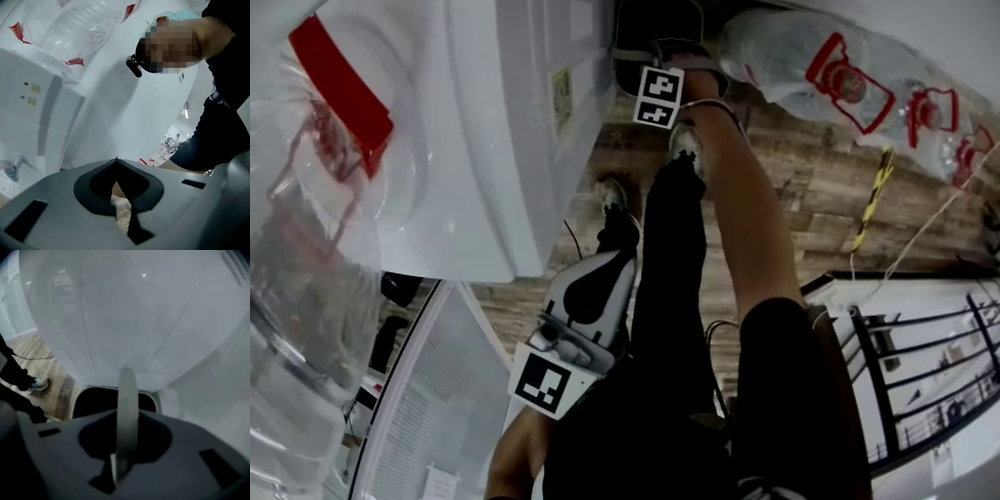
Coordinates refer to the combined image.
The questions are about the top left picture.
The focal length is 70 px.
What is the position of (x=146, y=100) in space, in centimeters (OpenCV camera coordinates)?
(15.3, -17.0, 49.5)

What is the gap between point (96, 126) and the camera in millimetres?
406

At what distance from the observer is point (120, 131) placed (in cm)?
51.3

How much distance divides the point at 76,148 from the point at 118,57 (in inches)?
22.75

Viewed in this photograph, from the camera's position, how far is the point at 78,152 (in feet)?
1.402

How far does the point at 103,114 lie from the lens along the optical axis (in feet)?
1.298

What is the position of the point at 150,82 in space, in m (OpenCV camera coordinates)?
(0.173, -0.279, 0.439)

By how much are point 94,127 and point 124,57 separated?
41.2cm

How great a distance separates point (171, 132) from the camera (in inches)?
224.80

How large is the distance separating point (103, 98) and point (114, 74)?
0.131 meters

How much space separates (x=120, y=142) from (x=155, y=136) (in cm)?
44.1

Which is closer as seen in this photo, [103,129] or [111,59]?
[111,59]

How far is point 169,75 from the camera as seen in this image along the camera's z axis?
19.31 inches

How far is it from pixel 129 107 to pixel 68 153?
0.513 metres

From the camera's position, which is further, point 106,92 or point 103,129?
point 103,129

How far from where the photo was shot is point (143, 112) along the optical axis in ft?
1.758

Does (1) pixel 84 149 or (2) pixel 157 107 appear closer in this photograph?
(1) pixel 84 149

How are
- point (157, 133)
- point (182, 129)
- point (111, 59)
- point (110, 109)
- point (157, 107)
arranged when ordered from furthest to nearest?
point (182, 129), point (157, 133), point (157, 107), point (110, 109), point (111, 59)

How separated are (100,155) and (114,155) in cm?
13.9

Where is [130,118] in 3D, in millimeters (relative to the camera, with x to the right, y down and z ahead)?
(39, -42, 504)

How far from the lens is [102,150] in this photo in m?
0.522

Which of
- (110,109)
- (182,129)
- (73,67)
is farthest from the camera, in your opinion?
(182,129)

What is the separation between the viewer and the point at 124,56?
0.290 metres
